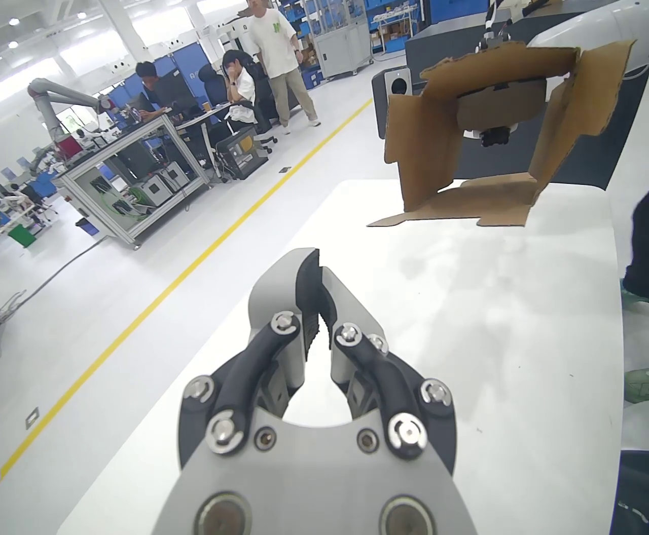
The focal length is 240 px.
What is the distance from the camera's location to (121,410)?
1.249m

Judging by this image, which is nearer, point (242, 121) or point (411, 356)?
point (411, 356)

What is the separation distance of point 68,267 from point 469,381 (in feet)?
13.940

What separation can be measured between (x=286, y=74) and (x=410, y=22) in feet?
13.316

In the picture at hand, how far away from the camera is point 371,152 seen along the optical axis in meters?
2.251

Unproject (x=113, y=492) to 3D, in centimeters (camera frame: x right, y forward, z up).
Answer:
(-32.4, 34.4, -35.5)

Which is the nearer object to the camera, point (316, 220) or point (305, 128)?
point (316, 220)

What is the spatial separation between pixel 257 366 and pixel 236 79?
3708 millimetres

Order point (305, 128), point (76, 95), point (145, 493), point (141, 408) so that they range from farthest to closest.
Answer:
point (305, 128)
point (76, 95)
point (141, 408)
point (145, 493)

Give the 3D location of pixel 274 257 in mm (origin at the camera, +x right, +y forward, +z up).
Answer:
(-285, 1663, 86)

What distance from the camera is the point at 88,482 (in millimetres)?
1039

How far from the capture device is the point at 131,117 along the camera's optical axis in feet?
8.203

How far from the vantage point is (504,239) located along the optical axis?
0.412 meters

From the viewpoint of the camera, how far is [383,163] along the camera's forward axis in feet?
6.736

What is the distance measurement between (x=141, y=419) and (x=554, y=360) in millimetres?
1624

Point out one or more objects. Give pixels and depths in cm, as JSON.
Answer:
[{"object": "carton", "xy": [431, 132], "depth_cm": 16.9}]

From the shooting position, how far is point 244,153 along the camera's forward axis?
2804 mm

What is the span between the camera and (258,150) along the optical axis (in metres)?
2.991
